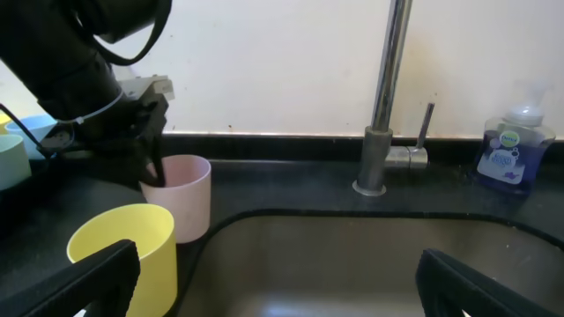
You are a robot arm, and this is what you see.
Question: To put a marker next to the faucet on the side nearest the white cup at (14, 163), should it go on the left or right of the faucet in the photo?
(A) right
(B) left
Answer: B

Question: In a horizontally flipped copy of this photo, which side would the faucet be on compared with the pink cup at (185, 195), right or left?
(A) right
(B) left
Answer: B

Question: If the picture were mirrored horizontally, on which side of the white cup at (14, 163) would the pink cup at (185, 195) show up, right or left?
(A) right
(B) left
Answer: B

